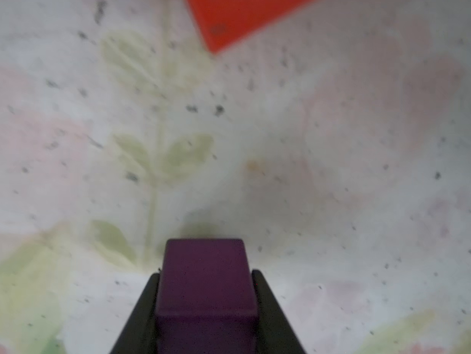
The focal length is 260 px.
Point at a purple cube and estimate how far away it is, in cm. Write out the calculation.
Location: (205, 300)
Edges: (155, 306), (257, 306)
Apparent size = 257 − 155 = 102 px
True size ≈ 3.0 cm
Distance from the camera = focal length × true size ÷ apparent size = 260 × 3.0 ÷ 102 = 7.6 cm
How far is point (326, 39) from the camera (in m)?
0.089
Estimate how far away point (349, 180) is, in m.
0.106
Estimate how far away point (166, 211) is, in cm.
10.7
